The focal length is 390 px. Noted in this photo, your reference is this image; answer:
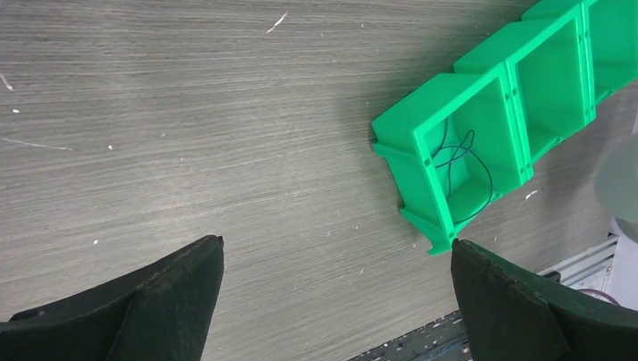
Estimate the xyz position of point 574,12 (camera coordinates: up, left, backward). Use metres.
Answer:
(0.167, -0.254, -0.371)

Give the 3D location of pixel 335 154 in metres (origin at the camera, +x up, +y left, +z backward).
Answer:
(0.025, -0.016, -0.378)

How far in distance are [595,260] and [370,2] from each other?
0.701 m

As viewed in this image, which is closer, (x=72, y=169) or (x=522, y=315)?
(x=522, y=315)

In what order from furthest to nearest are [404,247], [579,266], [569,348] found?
[579,266] → [404,247] → [569,348]

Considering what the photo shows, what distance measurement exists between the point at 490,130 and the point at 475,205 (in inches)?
3.38

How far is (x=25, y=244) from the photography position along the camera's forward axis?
27.8cm

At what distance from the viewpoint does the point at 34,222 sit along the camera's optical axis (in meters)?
0.277

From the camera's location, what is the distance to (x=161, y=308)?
99mm

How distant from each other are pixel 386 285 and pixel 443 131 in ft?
0.632

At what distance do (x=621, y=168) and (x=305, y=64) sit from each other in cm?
45.5

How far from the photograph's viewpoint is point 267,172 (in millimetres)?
350

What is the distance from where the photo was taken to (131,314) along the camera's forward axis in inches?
3.35

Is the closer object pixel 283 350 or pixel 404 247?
pixel 283 350

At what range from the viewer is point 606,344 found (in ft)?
0.189

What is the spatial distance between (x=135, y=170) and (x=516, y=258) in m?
0.545

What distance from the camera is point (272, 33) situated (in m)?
0.322

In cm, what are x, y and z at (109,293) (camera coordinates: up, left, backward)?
(-2.6, 4.7, -8.9)

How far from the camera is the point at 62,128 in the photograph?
27.2cm

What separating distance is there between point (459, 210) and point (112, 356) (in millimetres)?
405

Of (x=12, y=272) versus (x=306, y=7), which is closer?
(x=12, y=272)

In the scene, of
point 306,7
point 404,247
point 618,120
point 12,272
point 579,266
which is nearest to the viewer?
point 12,272

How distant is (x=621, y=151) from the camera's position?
1.677 feet
